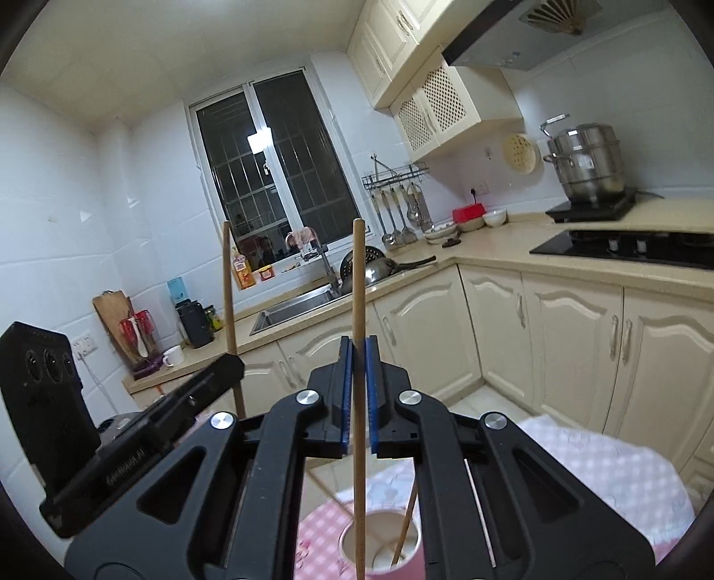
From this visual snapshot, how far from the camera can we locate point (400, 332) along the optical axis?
3.879 ft

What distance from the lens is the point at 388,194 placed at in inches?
66.66

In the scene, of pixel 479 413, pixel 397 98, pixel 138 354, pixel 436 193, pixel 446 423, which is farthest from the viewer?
pixel 436 193

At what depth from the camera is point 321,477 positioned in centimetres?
110.2

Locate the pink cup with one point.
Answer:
(379,542)

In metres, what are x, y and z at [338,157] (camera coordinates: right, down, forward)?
(-0.137, -0.765, 1.684)

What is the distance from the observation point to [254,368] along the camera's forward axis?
3.437 feet

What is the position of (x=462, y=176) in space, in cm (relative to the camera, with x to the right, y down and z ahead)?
(70.8, -67.5, 173.0)

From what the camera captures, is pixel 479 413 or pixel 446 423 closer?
pixel 446 423

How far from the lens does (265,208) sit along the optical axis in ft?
5.354

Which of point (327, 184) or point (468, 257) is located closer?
point (468, 257)

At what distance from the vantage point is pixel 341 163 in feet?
5.538

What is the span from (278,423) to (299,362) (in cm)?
109.6

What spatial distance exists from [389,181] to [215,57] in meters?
1.430

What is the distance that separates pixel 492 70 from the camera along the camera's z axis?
0.958 meters

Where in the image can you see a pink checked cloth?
(616, 469)

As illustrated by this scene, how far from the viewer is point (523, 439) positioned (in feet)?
0.184

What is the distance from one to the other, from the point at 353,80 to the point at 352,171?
690 mm

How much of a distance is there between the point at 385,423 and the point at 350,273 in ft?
4.387
